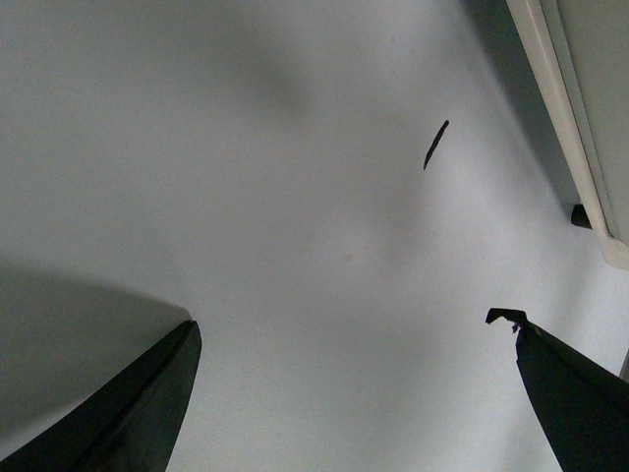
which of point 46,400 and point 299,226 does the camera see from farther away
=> Of point 46,400 and point 299,226, the camera is farther from point 299,226.
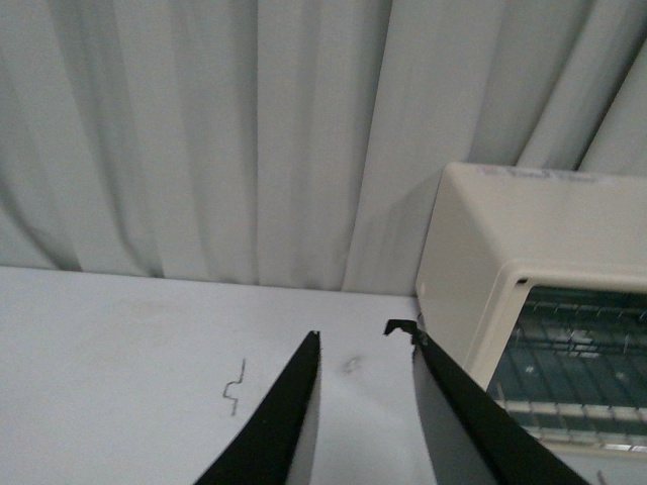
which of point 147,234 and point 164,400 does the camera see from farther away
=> Of point 147,234 and point 164,400, the camera is farther from point 147,234.
